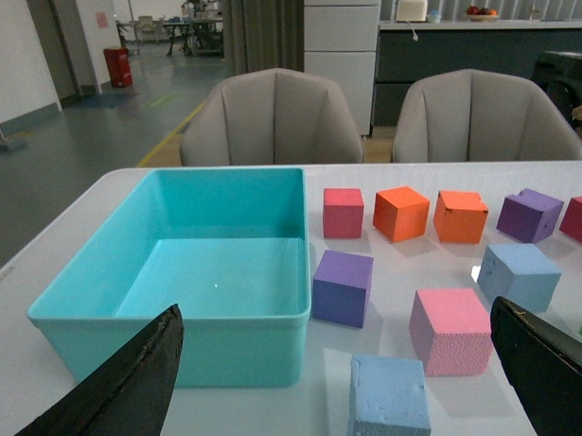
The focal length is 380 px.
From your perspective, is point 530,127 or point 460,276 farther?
point 530,127

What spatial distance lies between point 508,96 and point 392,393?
3.227 feet

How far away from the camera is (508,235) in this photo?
0.594m

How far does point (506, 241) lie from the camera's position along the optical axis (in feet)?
1.912

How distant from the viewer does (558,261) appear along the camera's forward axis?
53.6cm

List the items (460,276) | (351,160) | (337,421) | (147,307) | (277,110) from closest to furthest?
1. (337,421)
2. (147,307)
3. (460,276)
4. (351,160)
5. (277,110)

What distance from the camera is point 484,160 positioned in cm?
102.1

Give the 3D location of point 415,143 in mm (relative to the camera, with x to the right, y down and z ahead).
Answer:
(324, -194, 981)

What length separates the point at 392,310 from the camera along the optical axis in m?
0.457

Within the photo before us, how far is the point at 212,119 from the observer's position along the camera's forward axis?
1027mm

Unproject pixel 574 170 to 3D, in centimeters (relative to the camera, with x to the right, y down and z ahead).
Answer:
(62.2, -10.4, 81.9)

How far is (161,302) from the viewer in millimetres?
475

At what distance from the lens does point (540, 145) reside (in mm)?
941

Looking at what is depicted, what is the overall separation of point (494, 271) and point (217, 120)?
2.644 ft

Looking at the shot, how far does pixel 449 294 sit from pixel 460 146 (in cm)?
76.4

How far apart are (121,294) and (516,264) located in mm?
474

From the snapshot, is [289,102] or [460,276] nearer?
[460,276]

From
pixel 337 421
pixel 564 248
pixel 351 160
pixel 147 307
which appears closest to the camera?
pixel 337 421

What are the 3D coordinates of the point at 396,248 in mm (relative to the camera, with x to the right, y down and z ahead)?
(161, 46, 574)

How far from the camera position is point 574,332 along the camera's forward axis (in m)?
0.422

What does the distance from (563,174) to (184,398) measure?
2.838ft

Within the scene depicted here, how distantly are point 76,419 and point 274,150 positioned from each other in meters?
1.051

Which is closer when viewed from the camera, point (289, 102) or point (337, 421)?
point (337, 421)
